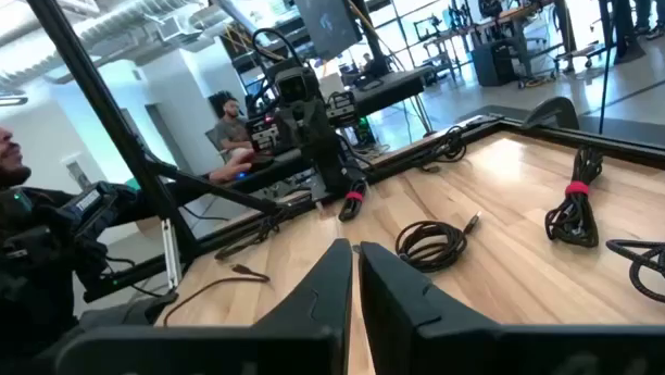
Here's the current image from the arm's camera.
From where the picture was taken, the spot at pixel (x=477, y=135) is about 74 centimeters away.
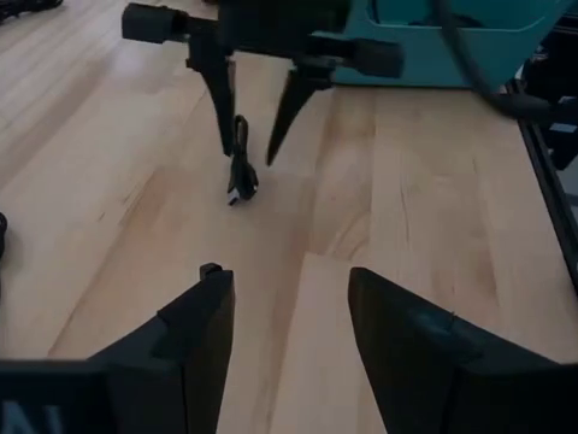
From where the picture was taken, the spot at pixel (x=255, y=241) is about 30 centimeters away.
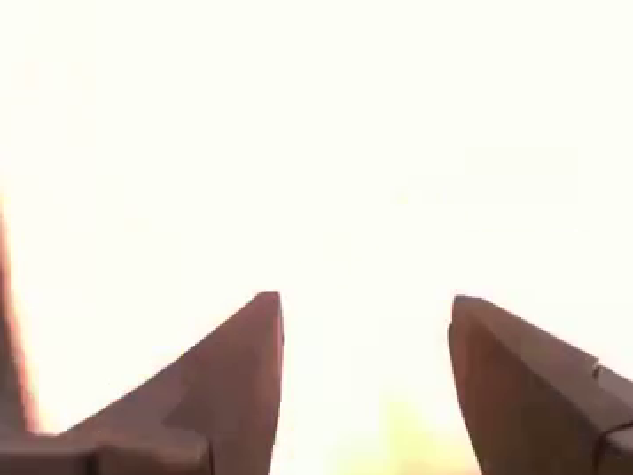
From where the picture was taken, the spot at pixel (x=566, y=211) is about 30 centimeters away.
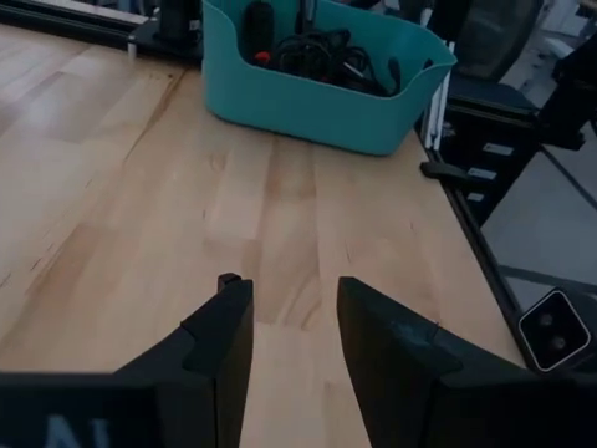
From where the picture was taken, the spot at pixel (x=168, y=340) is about 7 centimeters away.
